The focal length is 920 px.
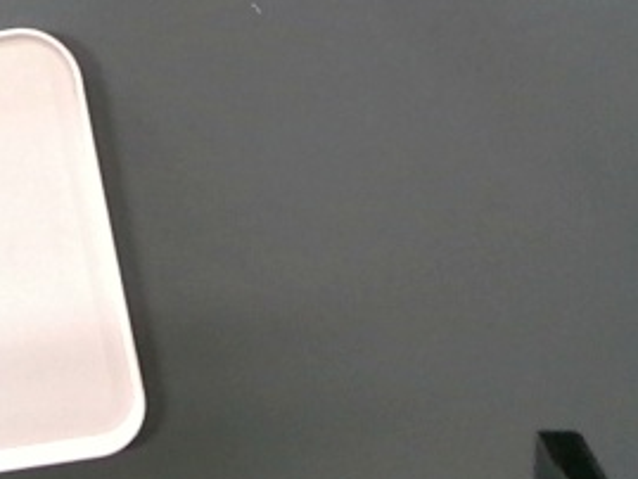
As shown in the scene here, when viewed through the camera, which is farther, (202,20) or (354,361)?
(354,361)

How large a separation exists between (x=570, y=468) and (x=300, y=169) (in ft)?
1.43

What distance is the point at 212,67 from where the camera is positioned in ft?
1.77

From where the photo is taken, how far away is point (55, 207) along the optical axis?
558 millimetres

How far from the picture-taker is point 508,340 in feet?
1.90

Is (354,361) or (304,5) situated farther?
(354,361)

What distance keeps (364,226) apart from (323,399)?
0.11 meters

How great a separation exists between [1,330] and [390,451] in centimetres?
25.4

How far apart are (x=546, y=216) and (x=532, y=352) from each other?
8.6 centimetres

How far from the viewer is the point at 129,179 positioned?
554 millimetres

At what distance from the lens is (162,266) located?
0.57 m

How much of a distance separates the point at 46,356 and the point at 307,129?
0.709 feet

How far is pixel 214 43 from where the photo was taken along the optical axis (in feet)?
1.76

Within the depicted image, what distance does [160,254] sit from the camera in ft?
1.85

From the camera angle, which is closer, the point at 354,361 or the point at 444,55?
the point at 444,55

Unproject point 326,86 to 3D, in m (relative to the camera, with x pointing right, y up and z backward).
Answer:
(0.004, 0.092, -0.543)

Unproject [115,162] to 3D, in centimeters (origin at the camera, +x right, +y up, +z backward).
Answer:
(-12.4, 4.7, -55.2)

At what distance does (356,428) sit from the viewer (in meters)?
0.59

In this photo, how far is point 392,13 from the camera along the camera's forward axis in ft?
1.75

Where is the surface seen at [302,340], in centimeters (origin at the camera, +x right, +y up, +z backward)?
(-1.0, -6.1, -57.7)

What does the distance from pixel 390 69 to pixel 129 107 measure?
158 millimetres
